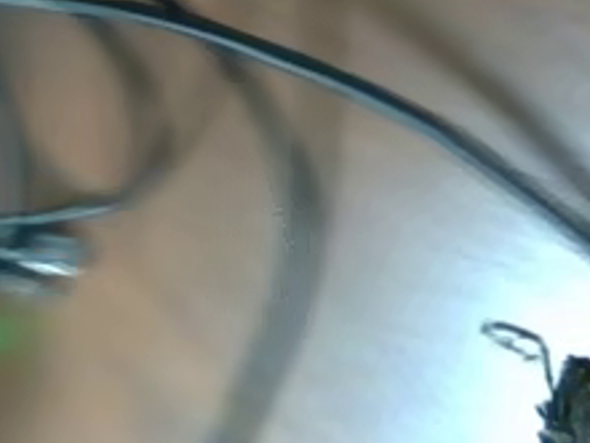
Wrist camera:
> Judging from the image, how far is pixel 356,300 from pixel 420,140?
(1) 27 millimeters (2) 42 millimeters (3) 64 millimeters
(2)
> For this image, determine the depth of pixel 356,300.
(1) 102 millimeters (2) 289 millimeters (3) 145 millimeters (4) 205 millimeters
(4)
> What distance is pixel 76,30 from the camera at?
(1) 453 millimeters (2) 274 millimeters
(2)
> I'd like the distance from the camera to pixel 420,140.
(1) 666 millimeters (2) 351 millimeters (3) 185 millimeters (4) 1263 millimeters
(3)
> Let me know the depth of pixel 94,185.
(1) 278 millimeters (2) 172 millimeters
(1)
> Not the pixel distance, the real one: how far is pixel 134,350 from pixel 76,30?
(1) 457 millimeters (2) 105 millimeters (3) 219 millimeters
(2)
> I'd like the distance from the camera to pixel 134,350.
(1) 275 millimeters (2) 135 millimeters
(1)
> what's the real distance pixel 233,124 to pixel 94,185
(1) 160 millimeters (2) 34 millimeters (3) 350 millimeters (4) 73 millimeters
(4)
